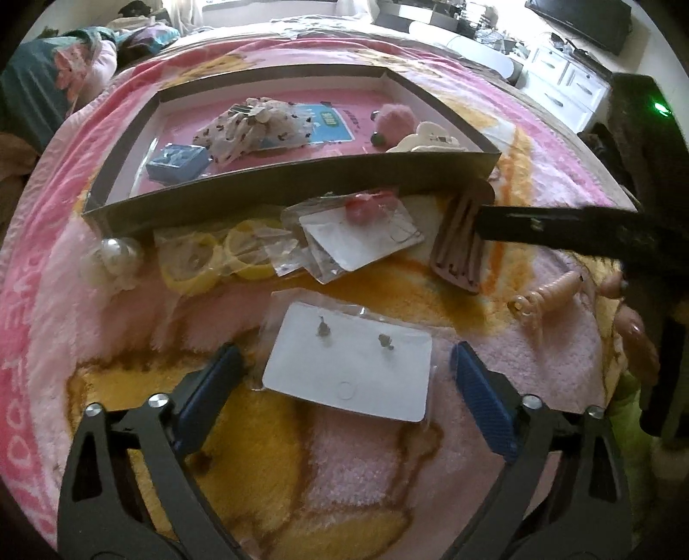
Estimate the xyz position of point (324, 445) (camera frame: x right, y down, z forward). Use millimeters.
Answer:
(-8, 66, 88)

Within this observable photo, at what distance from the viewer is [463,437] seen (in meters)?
0.093

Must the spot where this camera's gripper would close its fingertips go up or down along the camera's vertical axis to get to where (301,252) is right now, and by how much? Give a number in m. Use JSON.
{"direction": "up", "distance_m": 0.045}

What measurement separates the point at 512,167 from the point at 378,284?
0.245 meters

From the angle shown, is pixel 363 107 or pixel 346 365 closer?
pixel 346 365

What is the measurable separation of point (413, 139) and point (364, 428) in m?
0.178

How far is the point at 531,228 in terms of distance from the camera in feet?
0.333

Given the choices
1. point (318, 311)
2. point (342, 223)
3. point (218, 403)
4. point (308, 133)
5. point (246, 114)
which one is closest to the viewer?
point (218, 403)

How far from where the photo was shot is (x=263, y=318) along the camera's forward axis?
11.7cm

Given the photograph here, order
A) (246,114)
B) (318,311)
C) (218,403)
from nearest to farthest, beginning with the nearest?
1. (218,403)
2. (318,311)
3. (246,114)

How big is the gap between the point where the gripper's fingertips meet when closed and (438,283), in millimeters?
60

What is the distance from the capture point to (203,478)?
7.3cm

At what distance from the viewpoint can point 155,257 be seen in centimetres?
12.7

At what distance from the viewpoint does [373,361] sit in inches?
3.92

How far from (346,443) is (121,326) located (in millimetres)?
127

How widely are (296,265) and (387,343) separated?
0.054 metres

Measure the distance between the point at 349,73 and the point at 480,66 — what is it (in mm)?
857

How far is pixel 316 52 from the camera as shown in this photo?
1.360 feet

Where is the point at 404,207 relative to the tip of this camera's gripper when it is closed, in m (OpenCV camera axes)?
(0.038, -0.076, 0.028)

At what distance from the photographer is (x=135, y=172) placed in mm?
162

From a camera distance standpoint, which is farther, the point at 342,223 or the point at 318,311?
the point at 342,223

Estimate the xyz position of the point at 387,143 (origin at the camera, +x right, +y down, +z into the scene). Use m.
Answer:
(0.036, -0.110, 0.202)

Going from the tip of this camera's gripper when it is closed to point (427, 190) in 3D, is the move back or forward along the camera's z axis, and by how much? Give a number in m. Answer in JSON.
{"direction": "forward", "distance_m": 0.052}

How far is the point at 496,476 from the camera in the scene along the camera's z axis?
8.6 cm

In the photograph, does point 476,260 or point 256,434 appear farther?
point 476,260

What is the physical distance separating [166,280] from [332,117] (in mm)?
208

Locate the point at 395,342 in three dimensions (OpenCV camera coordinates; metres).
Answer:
(0.021, 0.027, 0.105)
